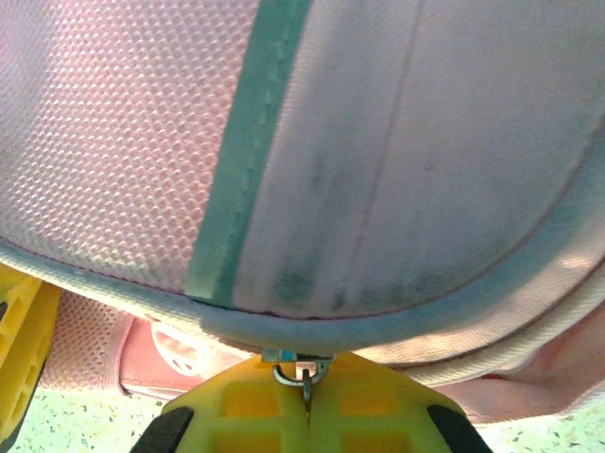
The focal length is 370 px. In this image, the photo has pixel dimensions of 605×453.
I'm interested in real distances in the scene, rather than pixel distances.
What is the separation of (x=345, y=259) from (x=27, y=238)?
0.080 metres

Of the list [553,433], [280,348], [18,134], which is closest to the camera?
[280,348]

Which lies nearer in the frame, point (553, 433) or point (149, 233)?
point (149, 233)

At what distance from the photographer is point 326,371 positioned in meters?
0.076

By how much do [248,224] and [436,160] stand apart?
0.045m

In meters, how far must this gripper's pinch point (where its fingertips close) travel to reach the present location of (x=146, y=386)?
0.110

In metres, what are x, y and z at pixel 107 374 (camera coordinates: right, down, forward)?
(-0.087, 0.064, 0.163)

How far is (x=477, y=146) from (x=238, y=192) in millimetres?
55

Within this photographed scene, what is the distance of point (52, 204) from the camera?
95 mm

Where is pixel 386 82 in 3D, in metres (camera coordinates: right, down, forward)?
(0.019, -0.034, 0.084)

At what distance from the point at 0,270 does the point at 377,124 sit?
12.4cm

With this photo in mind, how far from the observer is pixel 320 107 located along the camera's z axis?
0.082 meters

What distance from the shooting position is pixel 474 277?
8.2cm

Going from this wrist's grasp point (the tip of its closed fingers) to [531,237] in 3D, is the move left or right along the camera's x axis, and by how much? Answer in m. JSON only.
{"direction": "right", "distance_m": 0.049}

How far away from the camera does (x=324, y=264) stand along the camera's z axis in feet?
0.268

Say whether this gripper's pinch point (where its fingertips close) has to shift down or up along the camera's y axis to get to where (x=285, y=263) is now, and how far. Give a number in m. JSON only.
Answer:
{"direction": "up", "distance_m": 0.027}

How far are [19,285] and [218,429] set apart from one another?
0.099m

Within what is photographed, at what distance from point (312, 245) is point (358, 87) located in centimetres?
3.7

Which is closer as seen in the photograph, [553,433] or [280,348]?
[280,348]

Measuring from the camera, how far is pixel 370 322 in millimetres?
78

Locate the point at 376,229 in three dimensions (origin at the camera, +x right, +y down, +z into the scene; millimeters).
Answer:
(16, 0, 83)

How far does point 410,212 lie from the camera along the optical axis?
0.271 feet

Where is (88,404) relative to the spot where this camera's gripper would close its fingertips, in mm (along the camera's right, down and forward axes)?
(-123, 64, 114)

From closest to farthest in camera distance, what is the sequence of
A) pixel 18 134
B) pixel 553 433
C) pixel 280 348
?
pixel 280 348 < pixel 18 134 < pixel 553 433

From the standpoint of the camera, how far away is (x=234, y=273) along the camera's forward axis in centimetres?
8.1

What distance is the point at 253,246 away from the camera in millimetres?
81

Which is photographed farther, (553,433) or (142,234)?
(553,433)
